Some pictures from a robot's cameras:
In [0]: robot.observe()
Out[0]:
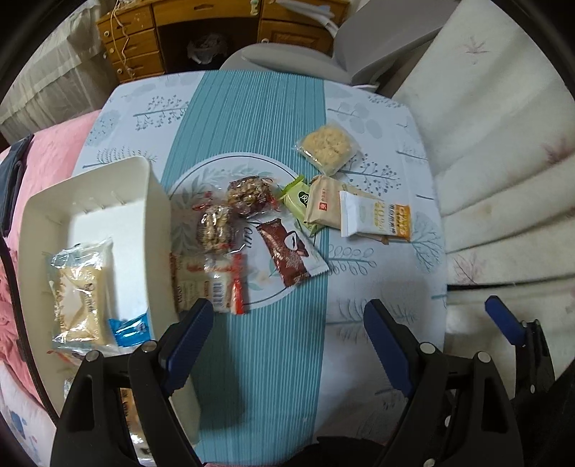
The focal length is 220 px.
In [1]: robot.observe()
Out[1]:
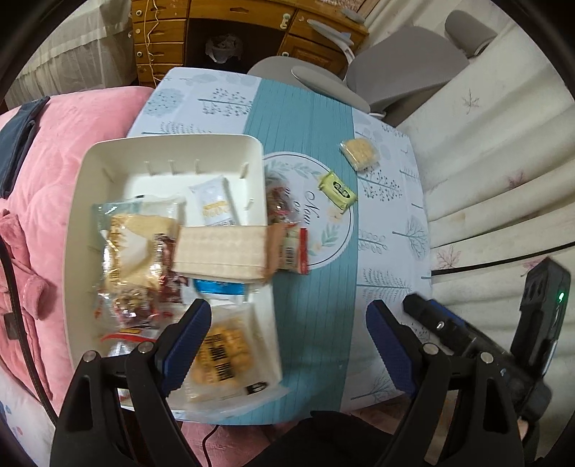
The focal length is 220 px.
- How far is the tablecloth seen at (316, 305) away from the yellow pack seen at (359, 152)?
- 0.292 m
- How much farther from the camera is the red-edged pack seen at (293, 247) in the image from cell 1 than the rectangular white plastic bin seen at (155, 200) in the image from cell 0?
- 0.125 m
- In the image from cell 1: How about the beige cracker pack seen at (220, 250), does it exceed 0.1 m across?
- no
